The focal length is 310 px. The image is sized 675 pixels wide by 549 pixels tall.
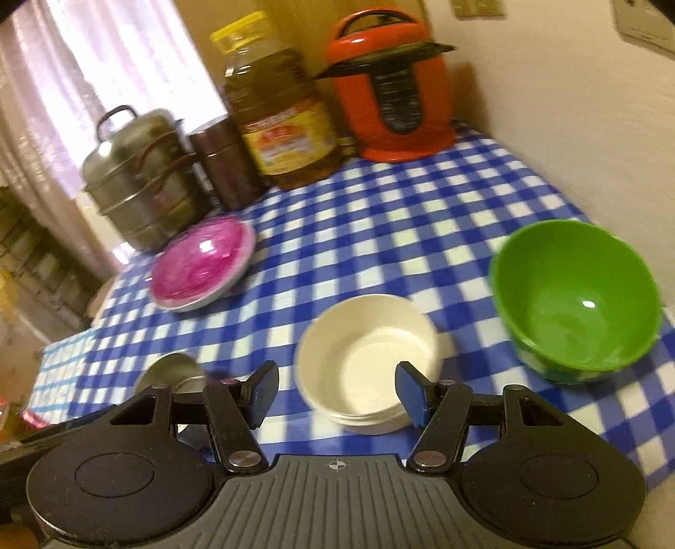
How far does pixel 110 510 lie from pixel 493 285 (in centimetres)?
23.6

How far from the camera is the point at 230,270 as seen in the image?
0.422m

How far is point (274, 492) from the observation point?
0.047 meters

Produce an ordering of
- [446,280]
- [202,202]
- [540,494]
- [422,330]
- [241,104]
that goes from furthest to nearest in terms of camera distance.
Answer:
[202,202] → [241,104] → [446,280] → [422,330] → [540,494]

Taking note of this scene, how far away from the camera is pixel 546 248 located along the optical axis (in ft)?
0.778

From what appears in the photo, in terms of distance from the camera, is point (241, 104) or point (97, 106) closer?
point (241, 104)

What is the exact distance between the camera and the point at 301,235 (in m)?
0.478

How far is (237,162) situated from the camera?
22.94 inches

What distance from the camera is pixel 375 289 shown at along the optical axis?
1.161ft

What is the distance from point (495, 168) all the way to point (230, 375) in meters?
0.493

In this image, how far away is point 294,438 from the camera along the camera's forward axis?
0.262 metres

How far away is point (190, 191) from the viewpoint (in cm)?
60.9

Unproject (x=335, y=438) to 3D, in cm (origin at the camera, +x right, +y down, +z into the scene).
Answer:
(-0.1, 12.6, 25.1)

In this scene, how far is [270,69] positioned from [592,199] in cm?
52.2

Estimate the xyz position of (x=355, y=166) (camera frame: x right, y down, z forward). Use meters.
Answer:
(0.037, -0.241, 0.575)

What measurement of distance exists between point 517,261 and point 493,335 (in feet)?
0.236

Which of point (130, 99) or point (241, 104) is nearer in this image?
point (241, 104)

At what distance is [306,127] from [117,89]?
1.418 metres

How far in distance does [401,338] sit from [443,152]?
399mm

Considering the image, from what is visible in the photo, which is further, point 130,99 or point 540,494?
point 130,99

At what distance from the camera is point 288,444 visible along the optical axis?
0.259m

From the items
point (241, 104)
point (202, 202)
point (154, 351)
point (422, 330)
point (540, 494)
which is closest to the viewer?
point (540, 494)

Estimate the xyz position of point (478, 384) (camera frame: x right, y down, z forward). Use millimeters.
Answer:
(120, 78, 240)
